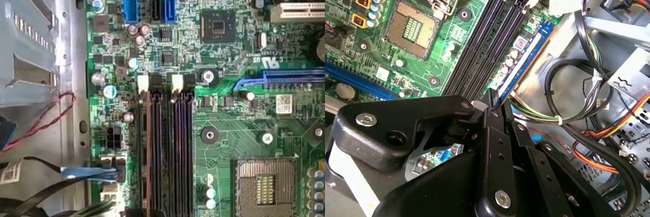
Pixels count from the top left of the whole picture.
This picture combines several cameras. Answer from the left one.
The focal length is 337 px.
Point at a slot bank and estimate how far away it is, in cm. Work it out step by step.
Location: (166, 148)
Opposite edges: (150, 163), (192, 163)
Size in the image = 192 − 150 = 42 px
Actual size ≈ 2.8 cm
Distance from the camera = focal length × actual size / size in the image = 337 × 2.8 / 42 = 22.5 cm
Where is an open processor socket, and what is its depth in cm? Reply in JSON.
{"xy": [266, 191], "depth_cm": 22.8}
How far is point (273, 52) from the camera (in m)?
0.22
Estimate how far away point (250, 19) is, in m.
0.22
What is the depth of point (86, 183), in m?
0.23
